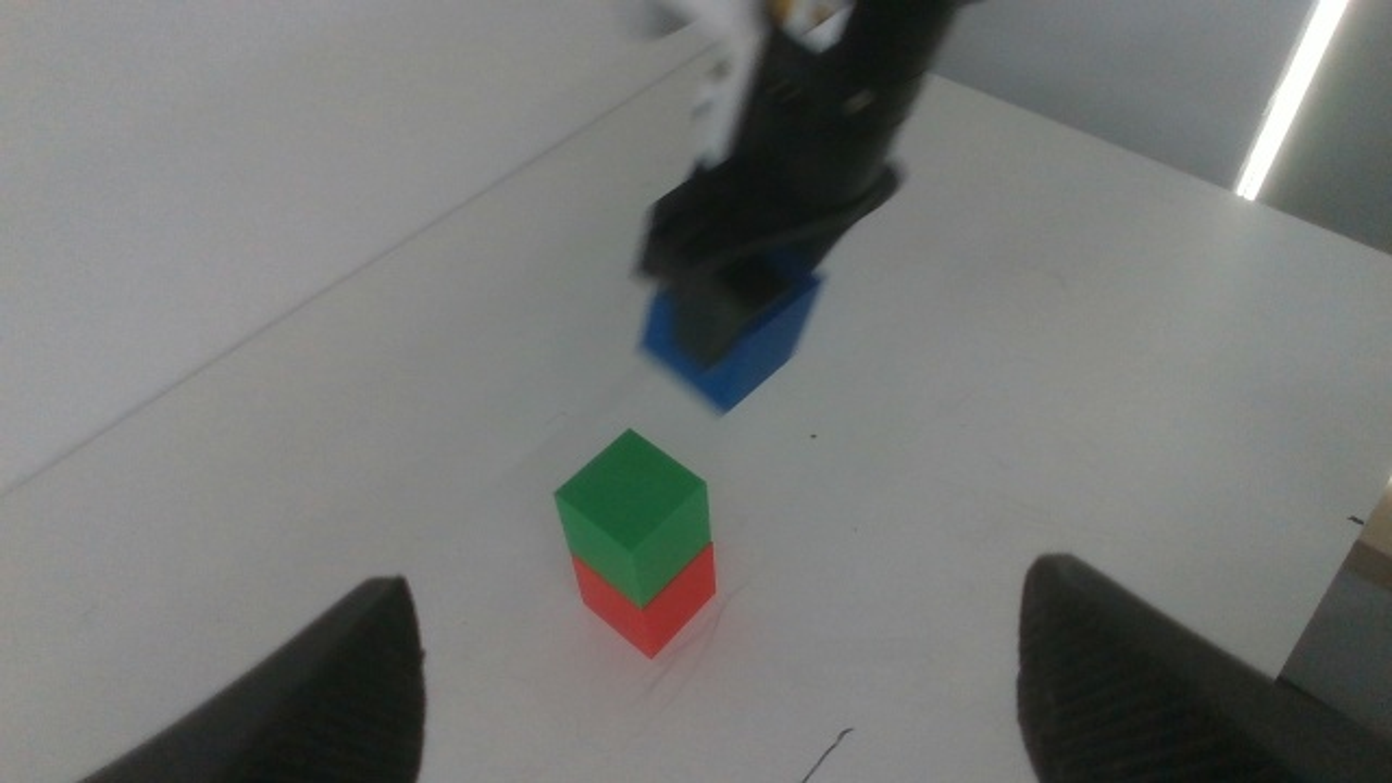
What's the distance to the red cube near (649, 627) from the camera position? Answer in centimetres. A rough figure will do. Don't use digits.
Forty-nine centimetres
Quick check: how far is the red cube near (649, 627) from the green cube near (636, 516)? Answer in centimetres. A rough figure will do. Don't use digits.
Eight centimetres
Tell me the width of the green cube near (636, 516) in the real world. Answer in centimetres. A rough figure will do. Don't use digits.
Seven centimetres
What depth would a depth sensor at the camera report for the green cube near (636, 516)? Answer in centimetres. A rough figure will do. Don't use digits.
Forty-four centimetres
